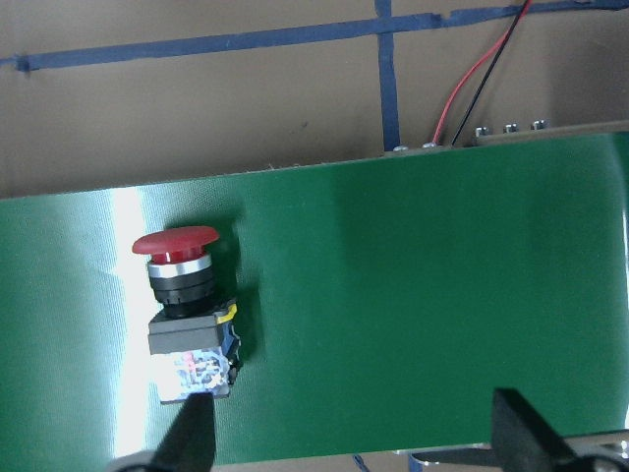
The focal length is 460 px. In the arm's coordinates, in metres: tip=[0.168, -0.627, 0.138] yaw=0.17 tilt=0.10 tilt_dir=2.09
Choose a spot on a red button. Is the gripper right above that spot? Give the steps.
Red button: at (178, 245)
Where the gripper would land: (345, 346)
Gap right in the picture ≈ -0.077 m
Gap up in the picture ≈ 0.054 m
Picture right, in the arm's axes = (cos(yaw), sin(yaw)) = (cos(0.17), sin(0.17)) = (0.986, 0.169)
Picture up, in the arm's axes = (-sin(yaw), cos(yaw)) = (-0.169, 0.986)
Move = gap right · picture right + gap up · picture up = -0.077 · (0.986, 0.169) + 0.054 · (-0.169, 0.986) = (-0.085, 0.040) m
Goal = tip + move = (0.168, -0.627) + (-0.085, 0.040) = (0.083, -0.587) m
Distance to move = √((-0.085)² + 0.040²) = 0.094 m
Lined up (within 0.02 m)? 0.094 ≥ 0.02, so no
